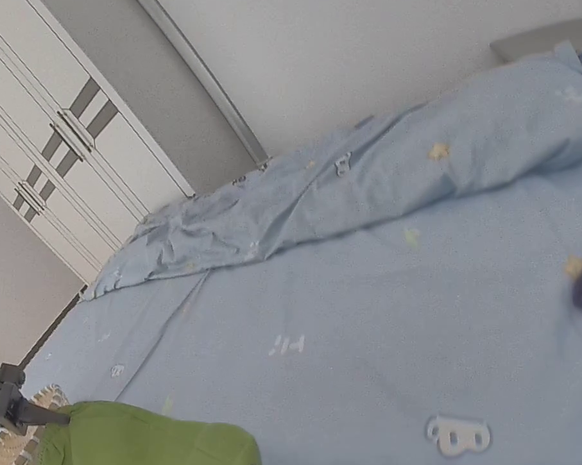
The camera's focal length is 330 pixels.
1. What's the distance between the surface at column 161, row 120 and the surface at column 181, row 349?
~112 centimetres
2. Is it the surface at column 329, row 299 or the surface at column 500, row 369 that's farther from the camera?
the surface at column 329, row 299
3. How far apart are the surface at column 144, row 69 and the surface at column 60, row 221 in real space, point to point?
~116 centimetres
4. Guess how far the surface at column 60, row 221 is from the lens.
~183 centimetres
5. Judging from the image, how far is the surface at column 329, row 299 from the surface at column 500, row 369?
~23 centimetres
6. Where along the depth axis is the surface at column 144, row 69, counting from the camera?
~133 centimetres
